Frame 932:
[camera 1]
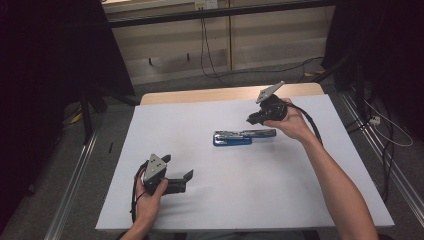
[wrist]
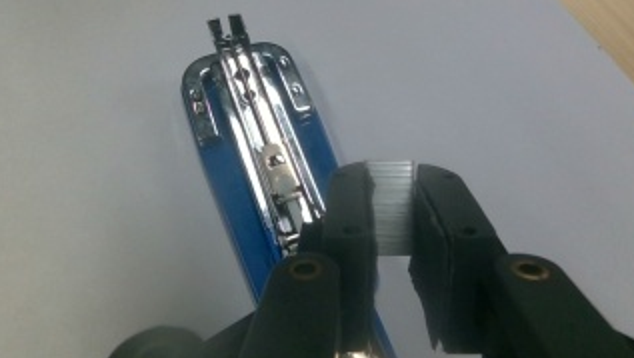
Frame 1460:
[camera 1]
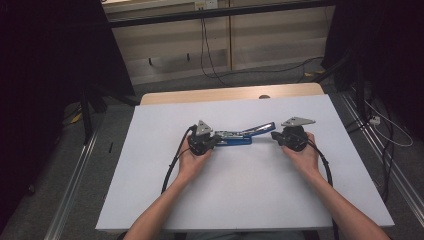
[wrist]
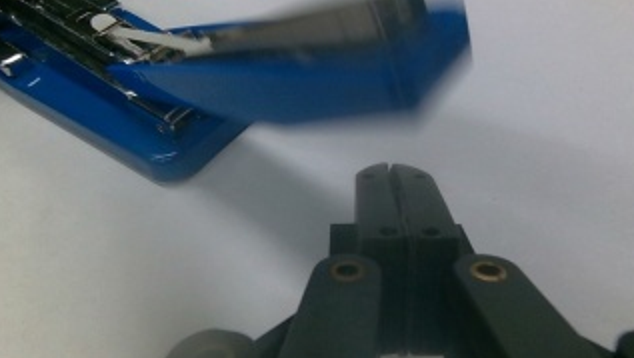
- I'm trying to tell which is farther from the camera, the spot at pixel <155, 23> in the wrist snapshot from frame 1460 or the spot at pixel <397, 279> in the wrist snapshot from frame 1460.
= spot at pixel <155, 23> in the wrist snapshot from frame 1460
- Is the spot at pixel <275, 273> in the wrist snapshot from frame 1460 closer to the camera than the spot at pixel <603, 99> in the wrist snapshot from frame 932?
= Yes
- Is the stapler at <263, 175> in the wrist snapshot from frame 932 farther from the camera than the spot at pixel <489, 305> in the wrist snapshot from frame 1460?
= Yes
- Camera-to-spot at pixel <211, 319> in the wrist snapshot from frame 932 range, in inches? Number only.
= 6.8
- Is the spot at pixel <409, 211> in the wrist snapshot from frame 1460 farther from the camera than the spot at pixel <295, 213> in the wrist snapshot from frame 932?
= No
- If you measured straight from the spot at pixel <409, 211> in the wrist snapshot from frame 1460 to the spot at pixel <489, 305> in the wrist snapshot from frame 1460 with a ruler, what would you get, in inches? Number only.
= 1.1
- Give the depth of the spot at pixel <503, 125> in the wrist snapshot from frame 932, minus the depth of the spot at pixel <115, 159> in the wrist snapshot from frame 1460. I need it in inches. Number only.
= 2.1
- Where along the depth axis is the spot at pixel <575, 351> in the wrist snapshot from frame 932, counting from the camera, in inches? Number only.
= 2.0
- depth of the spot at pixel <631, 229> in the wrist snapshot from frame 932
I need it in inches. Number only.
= 7.3
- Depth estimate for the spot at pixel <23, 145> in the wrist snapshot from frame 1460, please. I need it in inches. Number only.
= 6.5
